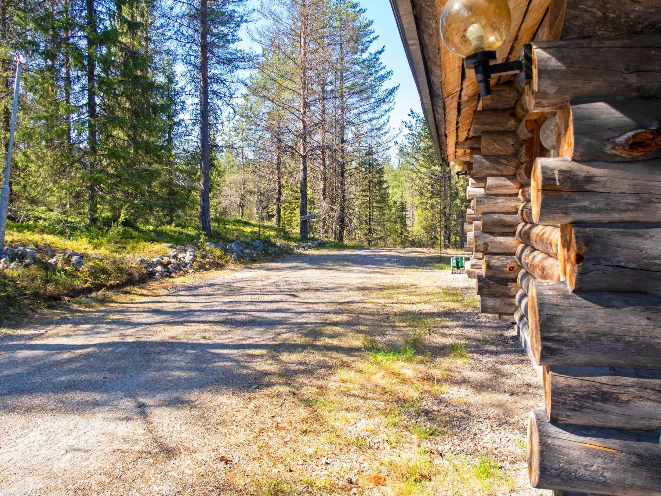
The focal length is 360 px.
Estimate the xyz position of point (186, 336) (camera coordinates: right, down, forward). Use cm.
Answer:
(-188, 115, 475)

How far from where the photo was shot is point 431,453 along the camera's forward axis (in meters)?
2.46

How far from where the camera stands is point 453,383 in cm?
348

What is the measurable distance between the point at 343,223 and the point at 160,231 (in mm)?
11180

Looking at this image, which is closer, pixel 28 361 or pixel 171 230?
pixel 28 361

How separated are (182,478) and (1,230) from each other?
6.62m

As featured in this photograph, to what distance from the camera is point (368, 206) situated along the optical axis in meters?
27.9

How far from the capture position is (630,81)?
5.52 feet

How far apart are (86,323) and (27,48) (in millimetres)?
7778

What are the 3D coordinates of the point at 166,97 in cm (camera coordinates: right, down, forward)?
(-545, -500, 1213)

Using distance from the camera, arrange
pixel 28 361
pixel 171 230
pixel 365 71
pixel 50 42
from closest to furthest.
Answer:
pixel 28 361 < pixel 50 42 < pixel 171 230 < pixel 365 71

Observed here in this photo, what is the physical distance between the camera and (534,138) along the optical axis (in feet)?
12.9

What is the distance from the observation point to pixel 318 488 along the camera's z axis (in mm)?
2137

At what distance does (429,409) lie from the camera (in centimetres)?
302

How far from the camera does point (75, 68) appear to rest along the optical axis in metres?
9.43

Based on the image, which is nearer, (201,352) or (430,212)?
(201,352)

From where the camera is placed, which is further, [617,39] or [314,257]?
[314,257]

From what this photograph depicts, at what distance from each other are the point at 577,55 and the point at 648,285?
3.69ft

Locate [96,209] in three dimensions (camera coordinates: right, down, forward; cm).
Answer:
(-630, -105, 984)

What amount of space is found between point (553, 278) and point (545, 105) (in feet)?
3.60

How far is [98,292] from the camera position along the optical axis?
6.54 meters

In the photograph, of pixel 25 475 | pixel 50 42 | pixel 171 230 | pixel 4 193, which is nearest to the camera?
pixel 25 475

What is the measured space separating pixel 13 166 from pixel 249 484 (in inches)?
489
